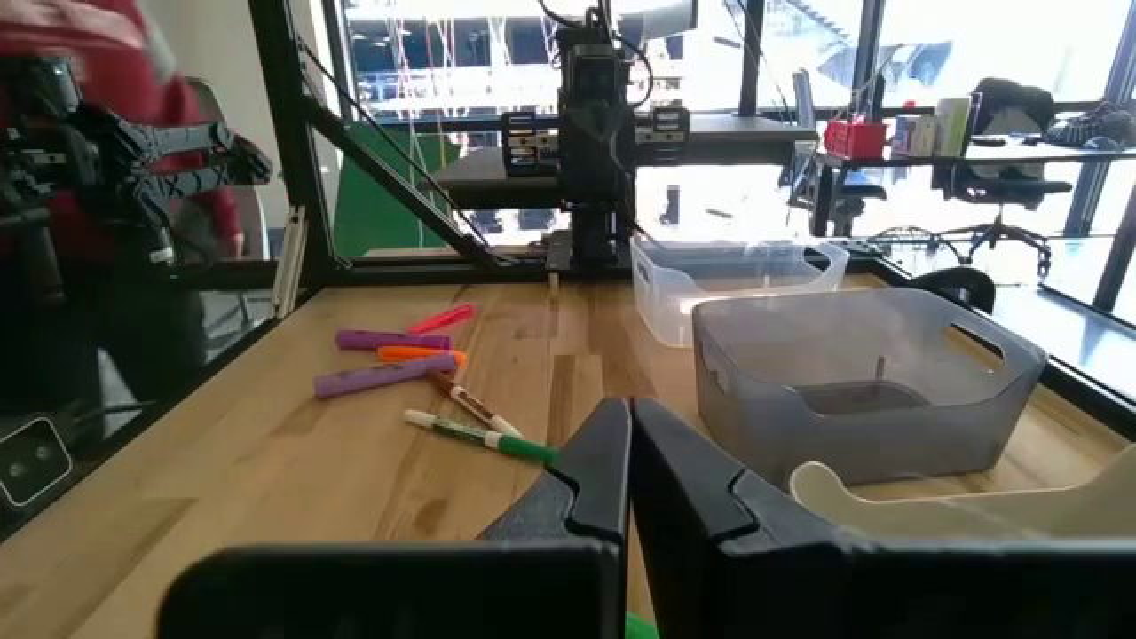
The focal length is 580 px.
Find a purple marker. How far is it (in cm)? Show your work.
Location: (345, 382)
Endpoints: (314, 389), (454, 359)
Span in pixels = sqrt((454 - 314)^2 + (389 - 359)^2) = 143 px
Physical span: about 12.0 cm
Depth = focal length * physical span / span in pixels = 580 * 12.0 / 143 = 48.7 cm
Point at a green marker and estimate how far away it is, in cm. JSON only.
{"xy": [515, 446], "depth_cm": 41.1}
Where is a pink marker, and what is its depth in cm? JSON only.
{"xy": [458, 313], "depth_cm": 64.4}
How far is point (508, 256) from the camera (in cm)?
78.3
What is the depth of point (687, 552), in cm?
6.9
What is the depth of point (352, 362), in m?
0.547
